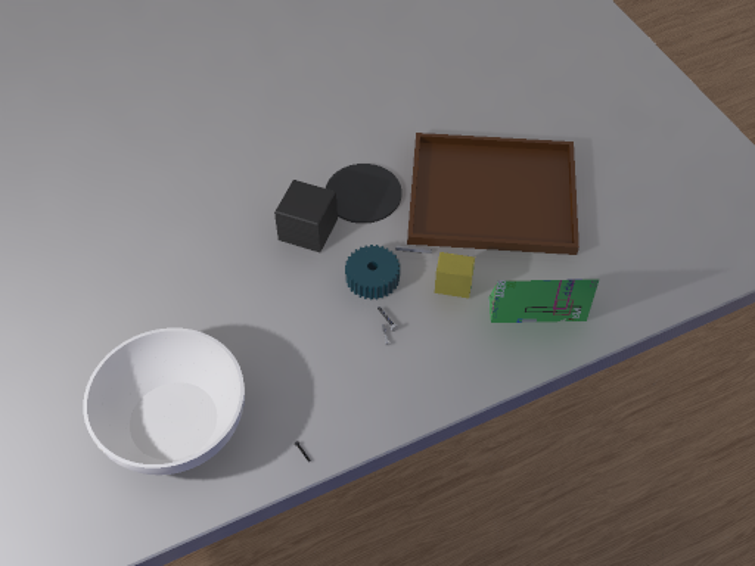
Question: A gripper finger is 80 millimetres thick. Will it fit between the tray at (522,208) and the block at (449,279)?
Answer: Nope.

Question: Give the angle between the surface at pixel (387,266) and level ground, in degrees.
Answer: 0

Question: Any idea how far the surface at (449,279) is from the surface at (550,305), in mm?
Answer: 108

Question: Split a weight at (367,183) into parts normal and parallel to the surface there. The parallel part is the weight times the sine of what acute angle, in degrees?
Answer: 0

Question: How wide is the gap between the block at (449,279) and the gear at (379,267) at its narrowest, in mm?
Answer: 39

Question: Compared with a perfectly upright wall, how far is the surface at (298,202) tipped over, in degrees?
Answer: 90

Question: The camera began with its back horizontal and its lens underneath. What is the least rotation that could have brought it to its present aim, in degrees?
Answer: 36

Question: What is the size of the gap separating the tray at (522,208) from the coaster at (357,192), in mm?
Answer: 11

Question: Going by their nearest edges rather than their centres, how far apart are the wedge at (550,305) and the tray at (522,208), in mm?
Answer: 55

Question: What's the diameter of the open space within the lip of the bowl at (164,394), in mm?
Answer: 142

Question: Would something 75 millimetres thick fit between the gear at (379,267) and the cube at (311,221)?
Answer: Nope.

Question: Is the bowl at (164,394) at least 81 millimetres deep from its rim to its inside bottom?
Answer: Nope.

